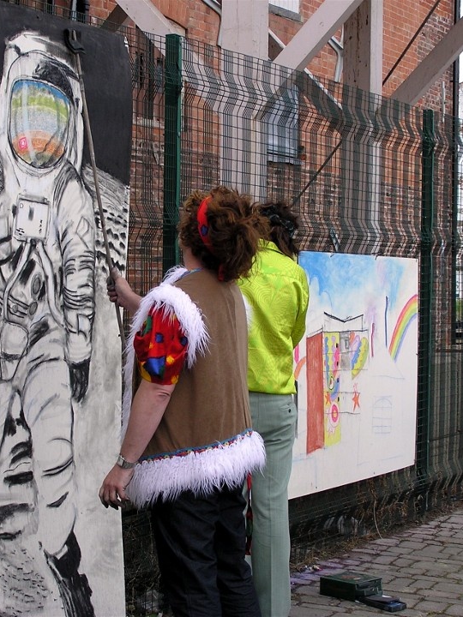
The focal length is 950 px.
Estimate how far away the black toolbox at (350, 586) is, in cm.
520.7
